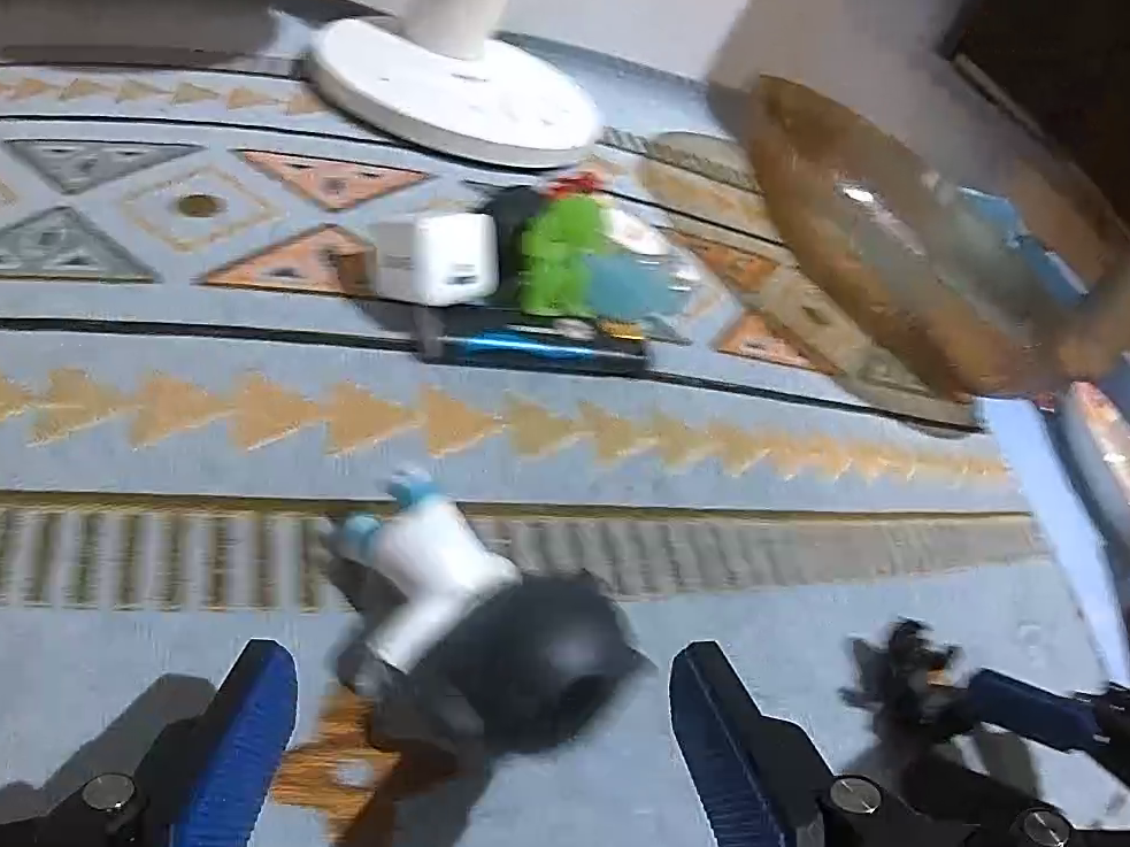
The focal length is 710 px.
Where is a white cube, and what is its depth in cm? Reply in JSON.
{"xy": [429, 260], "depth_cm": 20.1}
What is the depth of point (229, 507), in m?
0.162
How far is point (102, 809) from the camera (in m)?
0.065
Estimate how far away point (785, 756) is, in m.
0.079
